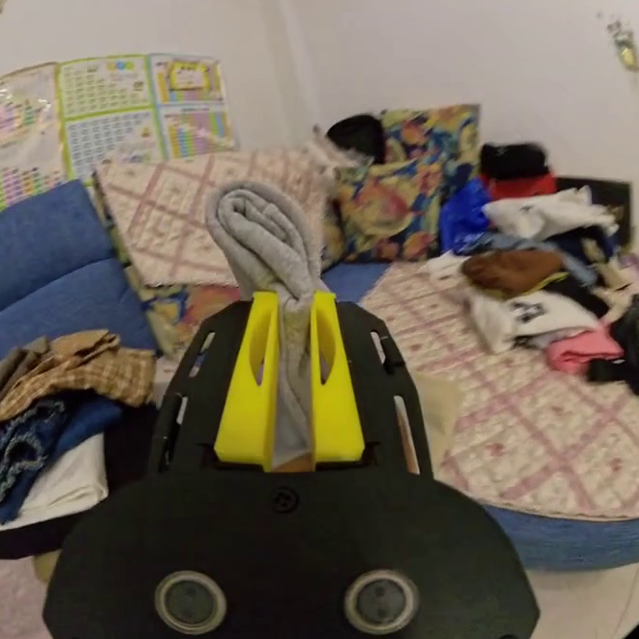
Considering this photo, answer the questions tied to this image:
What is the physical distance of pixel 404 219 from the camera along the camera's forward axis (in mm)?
1617

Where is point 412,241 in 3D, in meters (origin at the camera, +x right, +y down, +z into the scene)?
(0.619, -0.504, 1.659)

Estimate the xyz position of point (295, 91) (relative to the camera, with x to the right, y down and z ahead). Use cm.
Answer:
(-17.0, -181.7, 165.9)

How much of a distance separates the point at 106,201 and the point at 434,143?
195.1 centimetres

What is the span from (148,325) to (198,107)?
1537mm

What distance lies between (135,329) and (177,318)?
0.219m

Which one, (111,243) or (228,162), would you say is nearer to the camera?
(111,243)

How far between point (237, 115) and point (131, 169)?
1.004m

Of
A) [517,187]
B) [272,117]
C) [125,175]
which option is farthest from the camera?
[272,117]

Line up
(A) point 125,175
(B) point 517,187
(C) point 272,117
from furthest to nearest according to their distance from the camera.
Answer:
(C) point 272,117 → (B) point 517,187 → (A) point 125,175

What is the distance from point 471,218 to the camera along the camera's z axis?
4.679ft

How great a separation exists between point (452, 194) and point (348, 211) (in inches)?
28.48

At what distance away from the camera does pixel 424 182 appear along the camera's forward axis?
1458 millimetres

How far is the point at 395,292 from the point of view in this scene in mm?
1426

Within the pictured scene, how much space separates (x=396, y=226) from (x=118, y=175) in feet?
5.477

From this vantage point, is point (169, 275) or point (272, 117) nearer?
point (169, 275)

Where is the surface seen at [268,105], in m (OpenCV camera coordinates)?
(-0.384, -1.675, 1.667)

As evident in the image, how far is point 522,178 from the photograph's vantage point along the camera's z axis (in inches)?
50.28

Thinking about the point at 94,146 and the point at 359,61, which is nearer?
the point at 94,146

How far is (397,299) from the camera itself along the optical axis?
4.438 feet

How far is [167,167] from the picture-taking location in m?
1.130

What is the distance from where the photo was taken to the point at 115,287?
3.467 ft

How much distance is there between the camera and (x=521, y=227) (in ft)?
3.775
